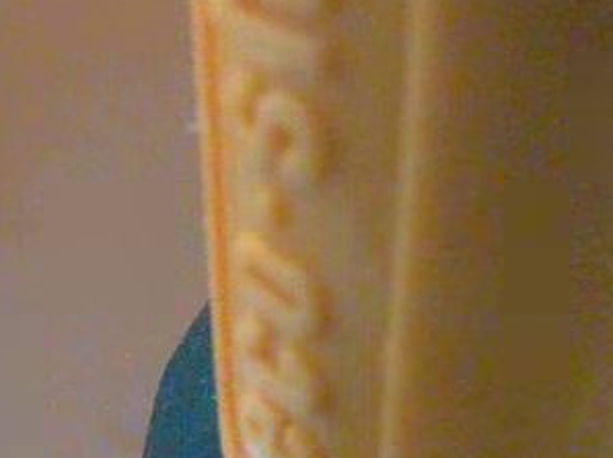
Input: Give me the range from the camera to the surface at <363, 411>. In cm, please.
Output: 6.5
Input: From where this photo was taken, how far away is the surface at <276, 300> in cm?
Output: 6.7
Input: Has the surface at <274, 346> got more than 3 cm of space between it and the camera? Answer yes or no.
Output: yes
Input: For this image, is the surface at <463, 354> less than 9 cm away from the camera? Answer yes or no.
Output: yes
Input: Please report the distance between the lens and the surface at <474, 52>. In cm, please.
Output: 5.0
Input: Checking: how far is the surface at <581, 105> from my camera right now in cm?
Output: 5.0
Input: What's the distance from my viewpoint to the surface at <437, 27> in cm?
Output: 5.0
